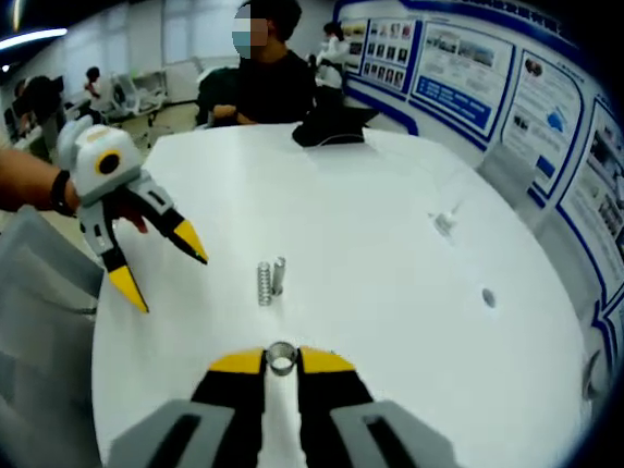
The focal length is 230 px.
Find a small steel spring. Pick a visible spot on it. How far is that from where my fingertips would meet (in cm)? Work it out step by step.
Where the fingertips would meet: pixel (289, 345), depth ≈ 12.5 cm
Small steel spring: pixel (262, 270), depth ≈ 27.4 cm
Ahead = object depth - fingertip depth = 27.4 - 12.5 = 14.9 cm
Right of the fingertips ≈ -2.7 cm
Down from the fingertips ≈ -2.6 cm
Straight-line distance = sqrt(ahead^2 + right^2 + down^2) = sqrt(14.9^2 + (-2.7)^2 + (-2.6)^2) = 15.4 cm
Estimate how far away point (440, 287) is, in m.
0.282
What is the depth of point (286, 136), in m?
0.592
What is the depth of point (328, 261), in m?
0.303
